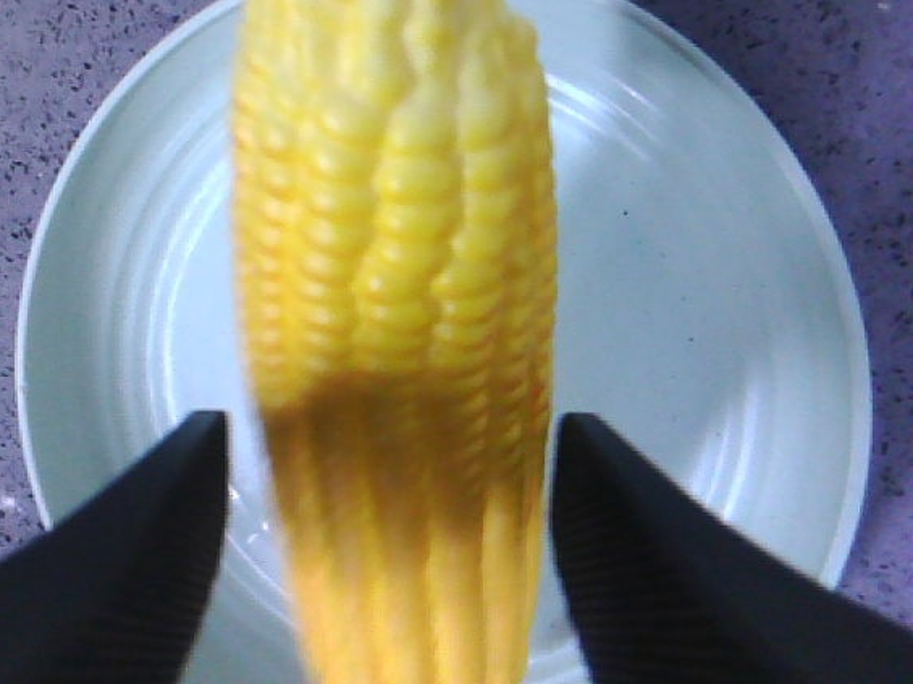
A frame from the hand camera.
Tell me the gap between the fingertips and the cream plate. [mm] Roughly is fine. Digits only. 83
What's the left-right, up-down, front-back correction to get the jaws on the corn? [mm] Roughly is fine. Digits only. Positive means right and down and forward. (0, -48, -12)
